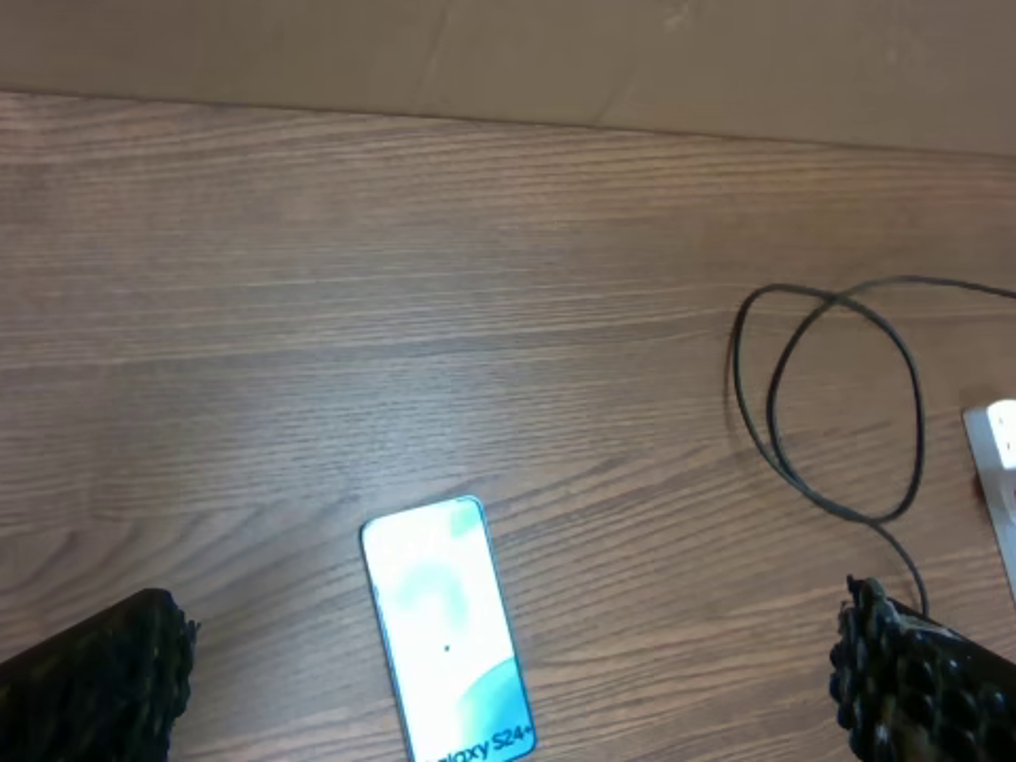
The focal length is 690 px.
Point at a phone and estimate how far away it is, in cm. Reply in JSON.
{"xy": [426, 542], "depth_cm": 41.4}
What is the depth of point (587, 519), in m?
0.466
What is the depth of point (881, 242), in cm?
62.8
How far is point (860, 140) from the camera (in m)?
0.638
